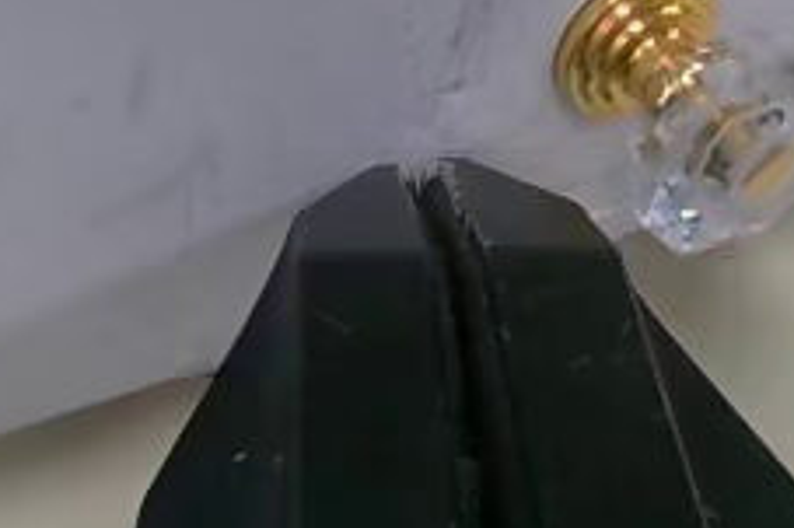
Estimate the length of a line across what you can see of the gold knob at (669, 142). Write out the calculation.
True size ~ 1.5 cm
Edge pixels: (630, 205), (735, 36)
Size in the image = sqrt((735 - 630)**2 + (205 - 36)**2) = 199 px
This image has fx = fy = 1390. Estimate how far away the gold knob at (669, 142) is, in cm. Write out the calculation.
Distance from the camera = focal length * true size / size in the image = 1390 * 1.5 / 199 = 10.5 cm
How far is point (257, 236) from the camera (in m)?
0.098
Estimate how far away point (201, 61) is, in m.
0.086
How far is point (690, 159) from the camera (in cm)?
9.7
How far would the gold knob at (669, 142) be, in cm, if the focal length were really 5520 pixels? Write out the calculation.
Distance from the camera = focal length * true size / size in the image = 5520 * 1.5 / 199 = 41.6 cm
